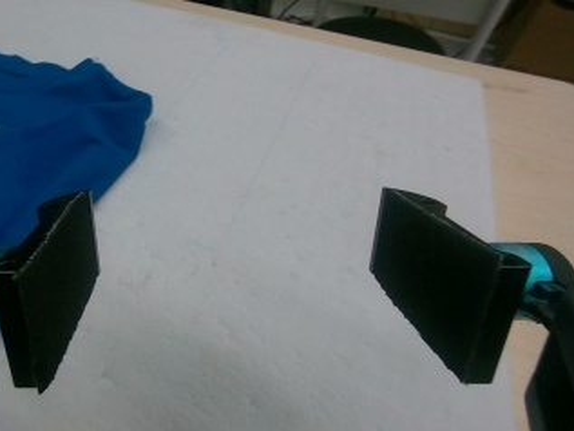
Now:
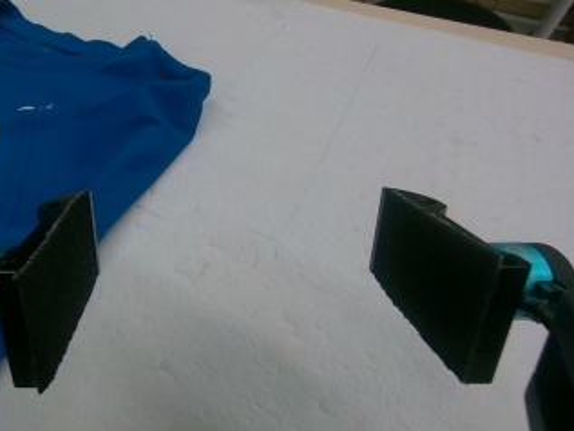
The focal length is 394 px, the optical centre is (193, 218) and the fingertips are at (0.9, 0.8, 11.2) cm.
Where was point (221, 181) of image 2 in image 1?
[163, 197]
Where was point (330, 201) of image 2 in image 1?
[265, 212]
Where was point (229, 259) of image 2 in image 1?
[169, 270]
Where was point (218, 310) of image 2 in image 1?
[158, 318]
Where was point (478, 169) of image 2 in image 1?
[398, 178]
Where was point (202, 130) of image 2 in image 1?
[145, 148]
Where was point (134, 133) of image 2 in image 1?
[79, 152]
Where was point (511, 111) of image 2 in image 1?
[428, 125]
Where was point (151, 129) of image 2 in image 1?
[95, 148]
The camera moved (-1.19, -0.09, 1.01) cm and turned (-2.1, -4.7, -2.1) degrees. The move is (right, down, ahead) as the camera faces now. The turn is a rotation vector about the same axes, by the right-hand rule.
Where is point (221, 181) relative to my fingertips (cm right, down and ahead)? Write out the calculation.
In image 1: (163, 197)
Lens distortion: small
Without the rotation = (163, 197) rotated by (2.1, 4.7, 2.1) degrees = (196, 182)
Disparity in x = 196 - 221 = -25 px
Pixels from centre = 196 - 193 = 3 px
Depth = (focal length * move right - pixels from centre * move ahead) / disparity = (394 * (-1.19) - 3 * 1.01) / (-25) = (-468.86 - 3.03) / (-25) = -471.89 / (-25) = 18.9 cm
Right of the camera = (x - centre x) * depth / focal length = (221 - 193) * 18.9 / 394 = 1.3 cm
Down from the camera = (y - centre y) * depth / focal length = (181 - 218) * 18.9 / 394 = -1.8 cm
Offset = (right, down, depth) - fingertips = (1.3, -1.8, 18.9) - (0.9, 0.8, 11.2) = (0.4, -2.6, 7.7) cm
Between the fingers? no
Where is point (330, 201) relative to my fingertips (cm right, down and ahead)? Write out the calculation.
In image 1: (265, 212)
Lens distortion: small
Without the rotation = (265, 212) rotated by (2.1, 4.7, 2.1) degrees = (300, 201)
Disparity in x = 300 - 330 = -30 px
Pixels from centre = 300 - 193 = 107 px
Depth = (focal length * move right - pixels from centre * move ahead) / disparity = (394 * (-1.19) - 107 * 1.01) / (-30) = (-468.86 - 108.07) / (-30) = -576.93 / (-30) = 19.2 cm
Right of the camera = (x - centre x) * depth / focal length = (330 - 193) * 19.2 / 394 = 6.7 cm
Down from the camera = (y - centre y) * depth / focal length = (201 - 218) * 19.2 / 394 = -0.8 cm
Offset = (right, down, depth) - fingertips = (6.7, -0.8, 19.2) - (0.9, 0.8, 11.2) = (5.8, -1.6, 8.0) cm
Between the fingers? no
